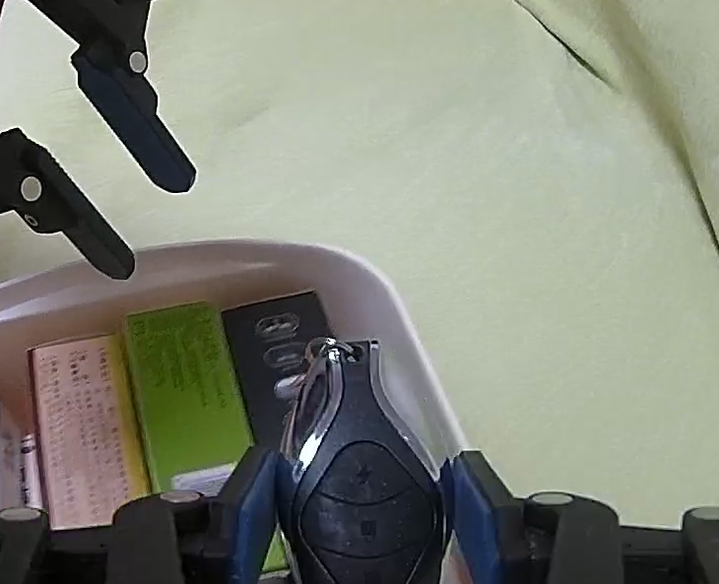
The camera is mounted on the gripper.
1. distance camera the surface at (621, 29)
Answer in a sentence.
I'd say 62.9 cm.
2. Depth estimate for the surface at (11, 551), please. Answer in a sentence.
I'd say 7.8 cm.
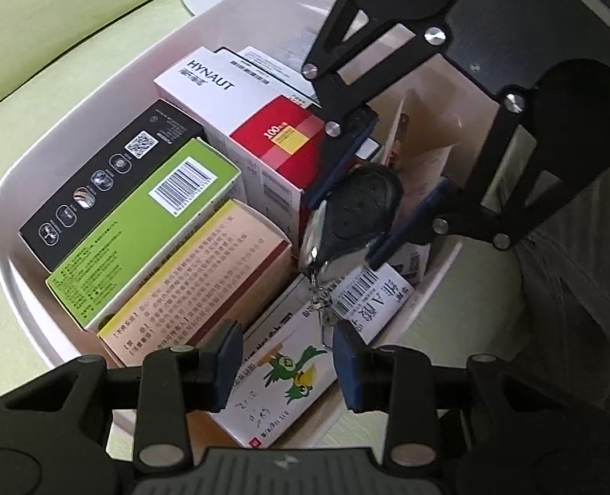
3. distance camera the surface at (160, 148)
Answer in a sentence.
I'd say 22.1 cm.
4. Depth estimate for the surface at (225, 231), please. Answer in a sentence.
I'd say 20.7 cm.
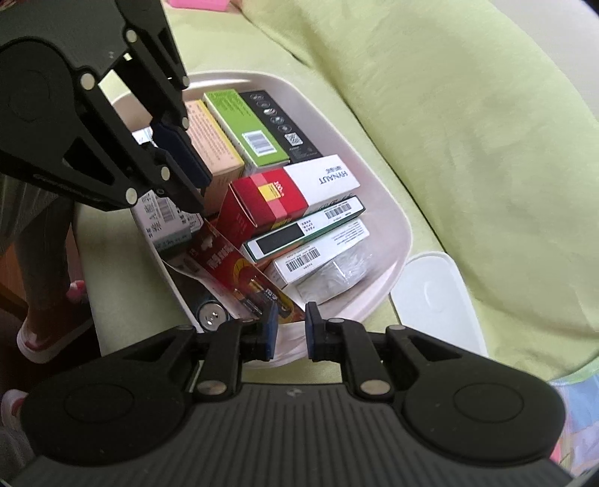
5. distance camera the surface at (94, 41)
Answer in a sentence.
I'd say 7.0 cm.
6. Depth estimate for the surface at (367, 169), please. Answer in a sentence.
I'd say 28.9 cm.
